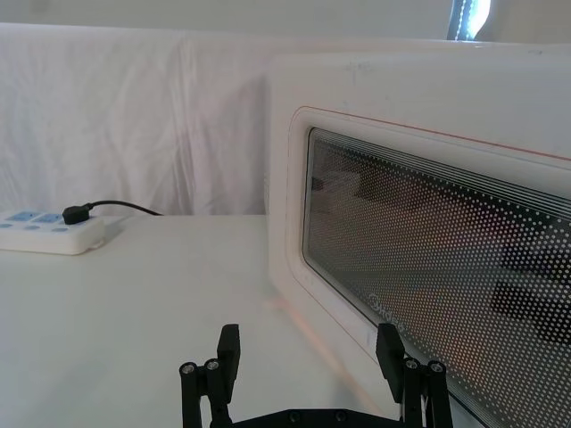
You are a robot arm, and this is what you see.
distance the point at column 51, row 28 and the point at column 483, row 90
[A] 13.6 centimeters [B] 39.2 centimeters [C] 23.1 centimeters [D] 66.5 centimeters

[D]

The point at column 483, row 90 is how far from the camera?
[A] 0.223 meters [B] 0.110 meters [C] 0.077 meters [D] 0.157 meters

[D]

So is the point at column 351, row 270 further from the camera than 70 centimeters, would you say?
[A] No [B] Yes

[A]

